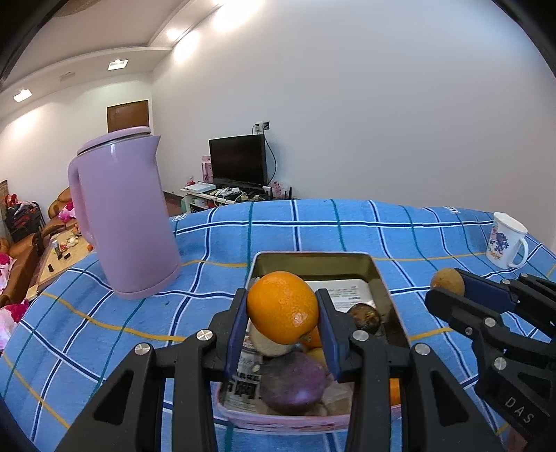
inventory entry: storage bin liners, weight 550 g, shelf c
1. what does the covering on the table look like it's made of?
woven fabric
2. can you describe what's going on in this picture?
a black gripper is reaching over a table, with a round orange item right by its fingers and a container of mixed produce behind it. a tall lilac pitcher stands on the left and a white mug on the right. in the background there's a plain pale wall, a dark screen and some brown chairs.
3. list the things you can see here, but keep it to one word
fruit
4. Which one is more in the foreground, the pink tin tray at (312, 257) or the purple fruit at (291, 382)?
The purple fruit
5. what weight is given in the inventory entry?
550 g
